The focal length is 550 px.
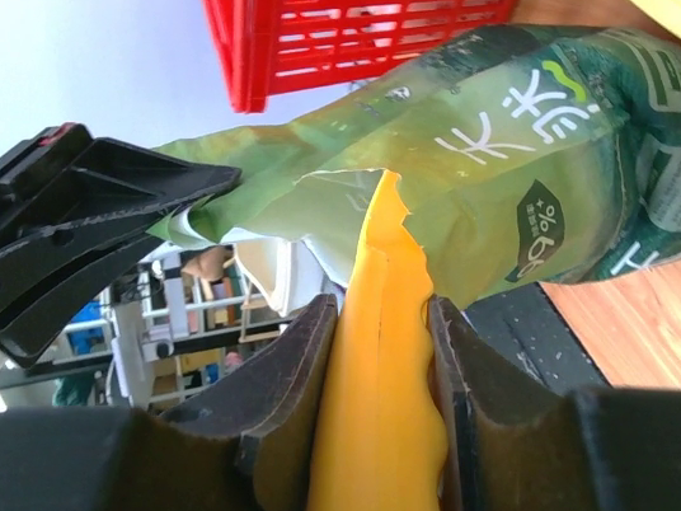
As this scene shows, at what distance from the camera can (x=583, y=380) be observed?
439 millimetres

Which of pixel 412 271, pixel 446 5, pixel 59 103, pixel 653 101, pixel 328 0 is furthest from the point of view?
pixel 59 103

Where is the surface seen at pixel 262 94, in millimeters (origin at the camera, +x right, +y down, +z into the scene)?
(-60, -126, 428)

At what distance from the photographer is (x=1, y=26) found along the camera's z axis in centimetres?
66.2

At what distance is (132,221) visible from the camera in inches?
9.95

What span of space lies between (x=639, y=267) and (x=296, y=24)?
11.13 inches

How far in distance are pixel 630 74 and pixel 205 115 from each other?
705mm

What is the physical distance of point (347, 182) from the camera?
215 mm

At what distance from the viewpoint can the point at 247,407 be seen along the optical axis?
0.078 meters

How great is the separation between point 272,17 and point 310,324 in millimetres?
311

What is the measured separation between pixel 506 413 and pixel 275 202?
0.174 m

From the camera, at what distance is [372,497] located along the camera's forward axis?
84 millimetres

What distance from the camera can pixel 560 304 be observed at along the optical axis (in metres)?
0.456

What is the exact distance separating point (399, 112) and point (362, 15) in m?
0.189

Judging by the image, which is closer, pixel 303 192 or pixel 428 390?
pixel 428 390

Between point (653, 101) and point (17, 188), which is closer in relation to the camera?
point (653, 101)

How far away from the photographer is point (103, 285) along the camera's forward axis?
0.267 m

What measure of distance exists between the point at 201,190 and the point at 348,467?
0.638ft

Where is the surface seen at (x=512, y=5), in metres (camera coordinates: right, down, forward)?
(0.149, -0.215, 0.452)

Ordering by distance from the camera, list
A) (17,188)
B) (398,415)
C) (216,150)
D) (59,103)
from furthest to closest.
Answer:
(59,103)
(216,150)
(17,188)
(398,415)

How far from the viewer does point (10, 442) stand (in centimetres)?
3.5

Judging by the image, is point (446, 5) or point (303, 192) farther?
point (446, 5)

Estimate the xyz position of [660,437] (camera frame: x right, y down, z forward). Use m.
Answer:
(0.020, 0.011, 0.033)
